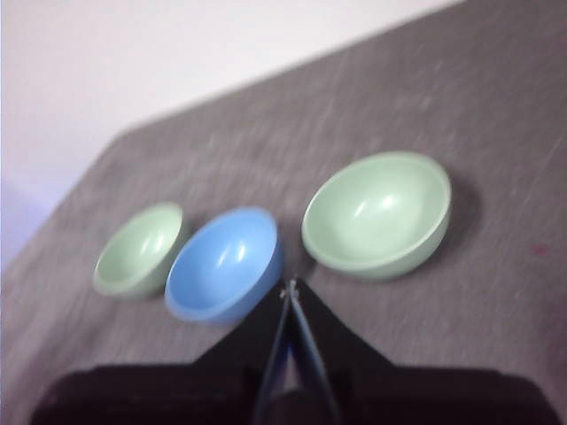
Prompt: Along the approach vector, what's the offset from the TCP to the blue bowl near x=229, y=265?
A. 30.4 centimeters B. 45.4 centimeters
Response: A

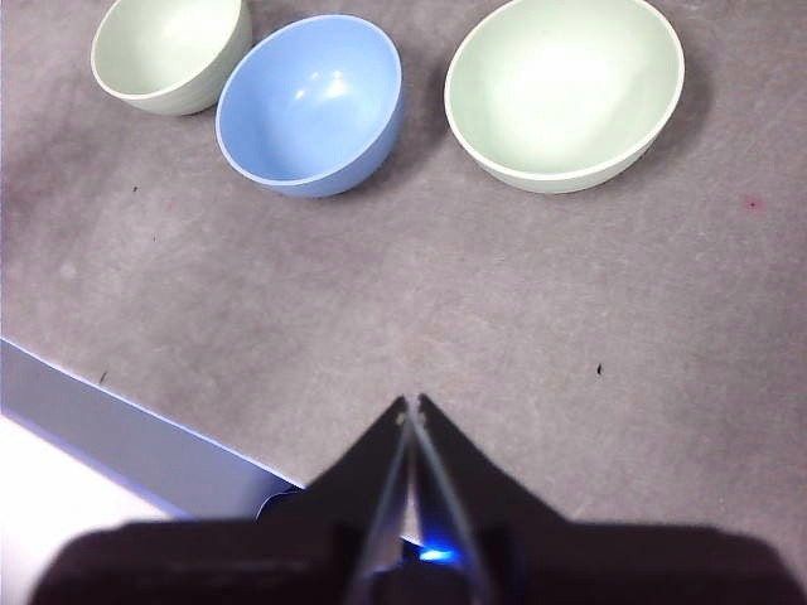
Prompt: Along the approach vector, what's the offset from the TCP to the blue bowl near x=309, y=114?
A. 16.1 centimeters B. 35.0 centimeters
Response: B

